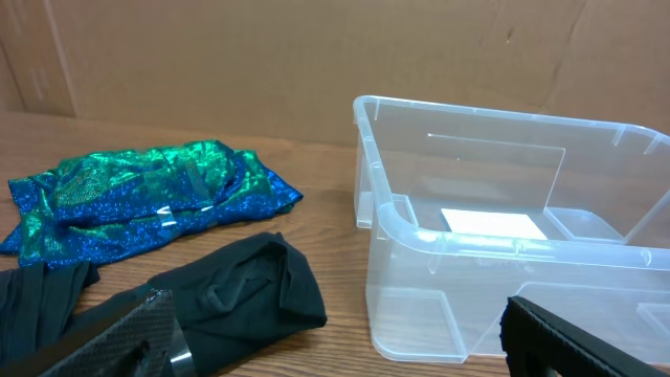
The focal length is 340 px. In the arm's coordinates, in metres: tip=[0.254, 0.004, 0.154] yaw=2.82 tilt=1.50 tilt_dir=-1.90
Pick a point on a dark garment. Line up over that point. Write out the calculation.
Dark garment: at (40, 292)
Going straight down, the gripper lands: below the picture
Gap right in the picture ≈ -0.208 m
Gap up in the picture ≈ 0.114 m
Picture right, in the arm's axes = (cos(yaw), sin(yaw)) = (cos(2.82), sin(2.82)) = (-0.949, 0.316)
Picture up, in the arm's axes = (-sin(yaw), cos(yaw)) = (-0.316, -0.949)
Move = gap right × picture right + gap up × picture up = -0.208 × (-0.949, 0.316) + 0.114 × (-0.316, -0.949) = (0.161, -0.174) m
Target = tip + move = (0.254, 0.004) + (0.161, -0.174) = (0.415, -0.170) m
Distance to move = √(0.161² + (-0.174)²) = 0.237 m
Lined up to begin with (within 0.02 m)? 0.237 ≥ 0.02, so no
